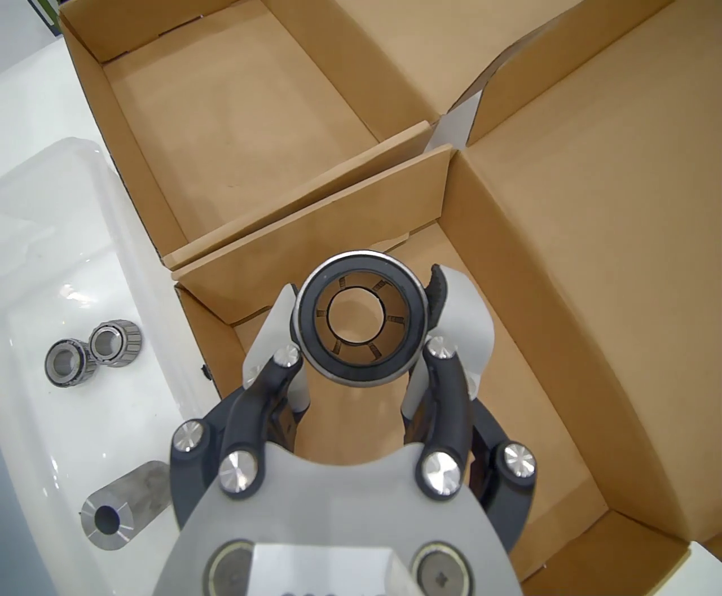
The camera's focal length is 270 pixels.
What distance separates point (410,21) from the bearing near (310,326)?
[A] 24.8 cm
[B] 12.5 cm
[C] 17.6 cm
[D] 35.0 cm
[A] 24.8 cm
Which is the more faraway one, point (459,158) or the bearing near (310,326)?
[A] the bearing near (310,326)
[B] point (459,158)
[B] point (459,158)
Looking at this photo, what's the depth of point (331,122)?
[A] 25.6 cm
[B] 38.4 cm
[A] 25.6 cm
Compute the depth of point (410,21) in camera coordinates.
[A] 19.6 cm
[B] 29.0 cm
[A] 19.6 cm
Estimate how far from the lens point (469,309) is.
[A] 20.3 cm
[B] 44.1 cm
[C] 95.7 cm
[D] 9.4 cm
[D] 9.4 cm
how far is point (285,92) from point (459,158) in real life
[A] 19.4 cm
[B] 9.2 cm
[A] 19.4 cm
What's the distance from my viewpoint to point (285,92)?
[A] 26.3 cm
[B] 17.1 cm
[A] 26.3 cm
